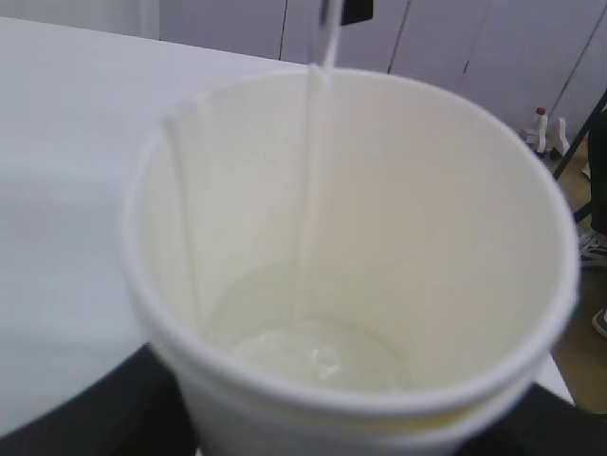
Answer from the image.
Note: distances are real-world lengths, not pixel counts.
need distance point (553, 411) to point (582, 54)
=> ~172.2 centimeters
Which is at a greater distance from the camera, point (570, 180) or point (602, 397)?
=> Point (570, 180)
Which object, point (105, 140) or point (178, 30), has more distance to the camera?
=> Point (178, 30)
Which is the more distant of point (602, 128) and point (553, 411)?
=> Point (602, 128)
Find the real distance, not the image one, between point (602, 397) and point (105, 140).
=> ~112.1 centimeters
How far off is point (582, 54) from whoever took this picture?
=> ~147.5 centimeters
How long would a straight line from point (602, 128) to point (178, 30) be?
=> ~98.5 centimeters
